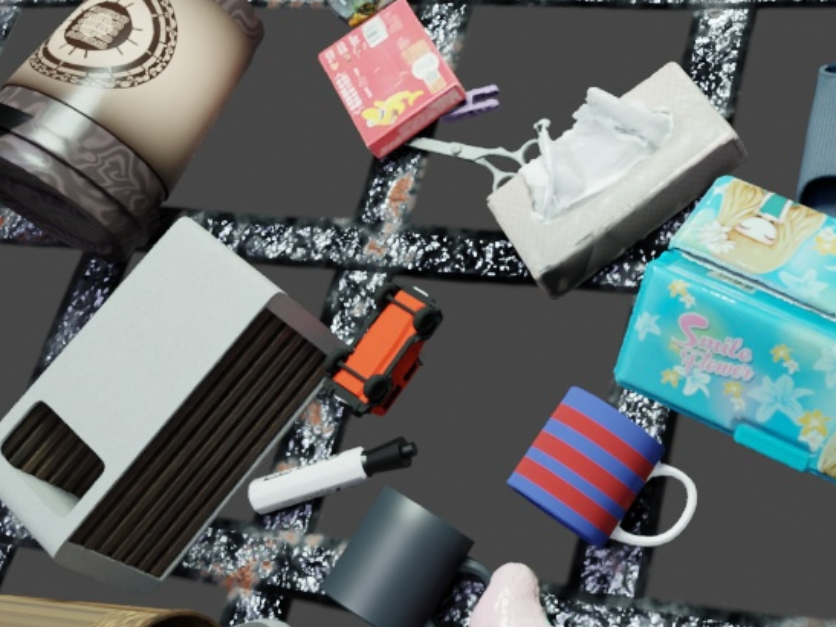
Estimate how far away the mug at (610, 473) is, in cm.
91.3
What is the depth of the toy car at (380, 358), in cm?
102.2
